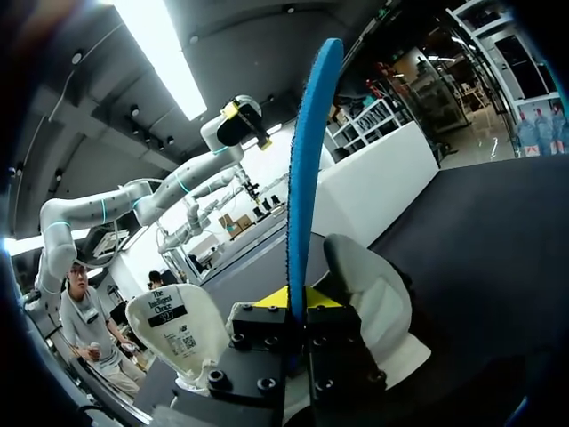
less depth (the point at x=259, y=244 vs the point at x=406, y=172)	point at x=406, y=172
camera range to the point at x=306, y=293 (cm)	10.2
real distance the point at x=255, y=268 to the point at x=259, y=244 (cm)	48.6
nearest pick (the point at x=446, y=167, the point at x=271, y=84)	point at x=446, y=167
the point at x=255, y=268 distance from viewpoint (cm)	65.0
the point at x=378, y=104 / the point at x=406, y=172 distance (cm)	313.9
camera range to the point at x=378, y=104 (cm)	256.5
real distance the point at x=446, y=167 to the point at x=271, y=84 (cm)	410.4
